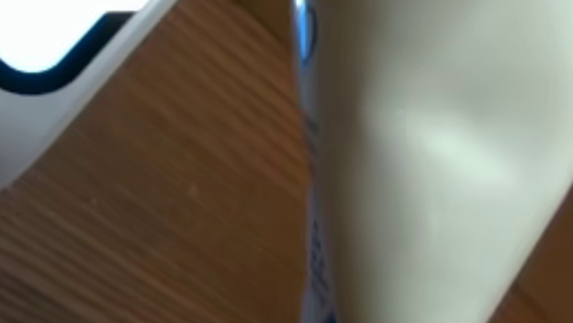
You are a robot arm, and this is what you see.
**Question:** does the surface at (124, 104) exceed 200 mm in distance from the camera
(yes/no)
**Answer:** Yes.

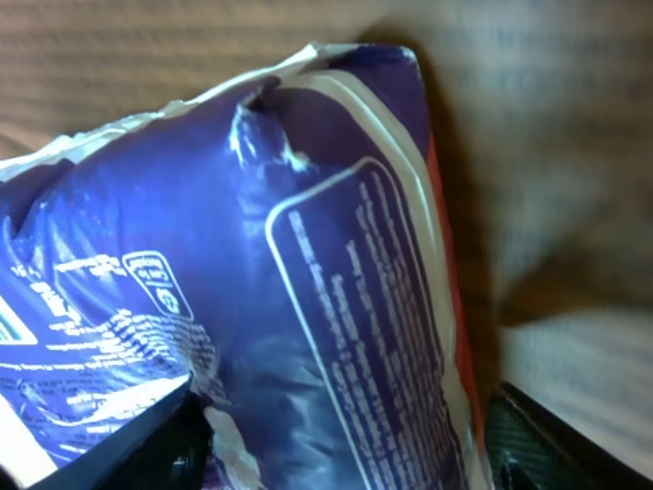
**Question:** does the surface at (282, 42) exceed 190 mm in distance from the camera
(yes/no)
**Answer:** No.

